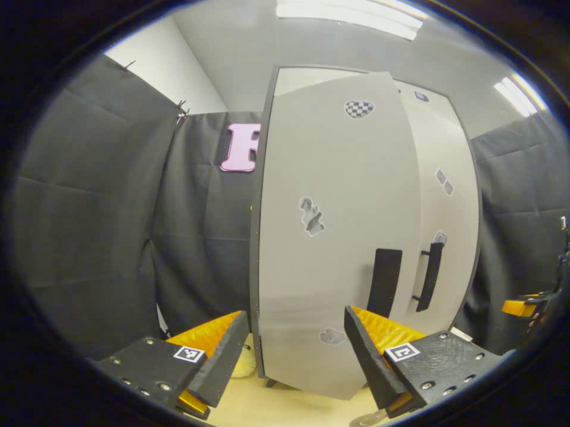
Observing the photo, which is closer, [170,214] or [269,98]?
[269,98]

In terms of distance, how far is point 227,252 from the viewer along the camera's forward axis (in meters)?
0.837

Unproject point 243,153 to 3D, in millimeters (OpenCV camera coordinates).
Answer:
(-220, -363, 946)

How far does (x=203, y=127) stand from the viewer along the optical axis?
3.150 feet

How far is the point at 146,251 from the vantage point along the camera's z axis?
2.461 ft

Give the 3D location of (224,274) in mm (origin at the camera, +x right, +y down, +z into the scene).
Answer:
(-284, 321, 815)

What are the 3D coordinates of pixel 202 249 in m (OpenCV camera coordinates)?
(-0.392, 0.195, 0.828)

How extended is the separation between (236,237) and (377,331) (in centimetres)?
82.3

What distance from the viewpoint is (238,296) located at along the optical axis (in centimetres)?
79.8

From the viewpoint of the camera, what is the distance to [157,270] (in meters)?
0.777

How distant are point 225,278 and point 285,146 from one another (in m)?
0.735

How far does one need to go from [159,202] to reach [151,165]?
0.232 m

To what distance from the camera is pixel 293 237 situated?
0.315 m

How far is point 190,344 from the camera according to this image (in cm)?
7.3

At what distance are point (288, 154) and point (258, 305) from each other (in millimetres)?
341

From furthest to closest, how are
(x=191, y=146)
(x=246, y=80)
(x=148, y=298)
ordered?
(x=246, y=80), (x=191, y=146), (x=148, y=298)

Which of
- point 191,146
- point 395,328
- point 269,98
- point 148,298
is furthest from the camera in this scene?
point 191,146

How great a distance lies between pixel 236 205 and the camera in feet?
2.921

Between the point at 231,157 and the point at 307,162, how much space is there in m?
0.747

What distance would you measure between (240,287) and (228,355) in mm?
805

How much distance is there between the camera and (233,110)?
2362 mm

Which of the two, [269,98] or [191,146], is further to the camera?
[191,146]

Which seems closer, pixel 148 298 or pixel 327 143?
pixel 327 143
